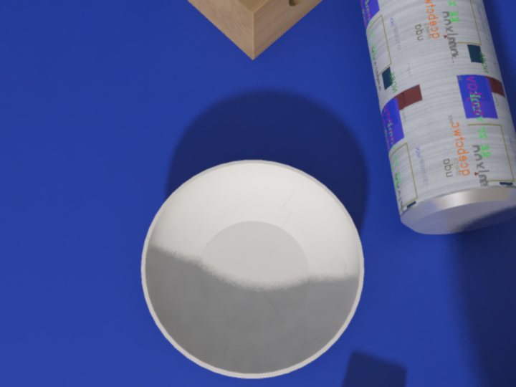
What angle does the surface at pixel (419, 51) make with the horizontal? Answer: 26 degrees
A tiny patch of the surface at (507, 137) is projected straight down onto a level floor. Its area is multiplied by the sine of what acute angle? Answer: 52 degrees
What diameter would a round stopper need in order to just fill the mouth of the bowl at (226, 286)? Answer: 9 cm
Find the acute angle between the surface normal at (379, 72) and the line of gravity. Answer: 80 degrees
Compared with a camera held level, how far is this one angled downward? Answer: 71 degrees
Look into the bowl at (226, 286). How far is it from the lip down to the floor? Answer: 2 cm
